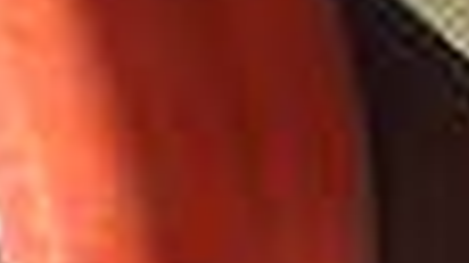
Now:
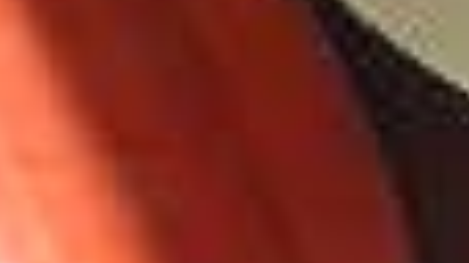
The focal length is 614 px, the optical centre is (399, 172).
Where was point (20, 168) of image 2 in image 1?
[8, 45]
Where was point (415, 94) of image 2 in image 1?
[399, 34]
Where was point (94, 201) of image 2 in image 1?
[75, 84]
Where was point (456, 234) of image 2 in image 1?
[417, 182]
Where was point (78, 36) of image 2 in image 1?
out of view
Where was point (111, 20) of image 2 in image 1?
out of view
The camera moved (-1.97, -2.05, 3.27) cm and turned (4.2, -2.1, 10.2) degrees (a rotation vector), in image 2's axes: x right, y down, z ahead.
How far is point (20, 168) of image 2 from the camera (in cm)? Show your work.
Match in image 1: (8, 45)
Lens distortion: too large to triangulate
Depth by eye ≈ 68.7 cm
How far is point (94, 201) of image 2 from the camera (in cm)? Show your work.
Match in image 1: (75, 84)
Lens distortion: too large to triangulate
Depth by eye ≈ 65.3 cm
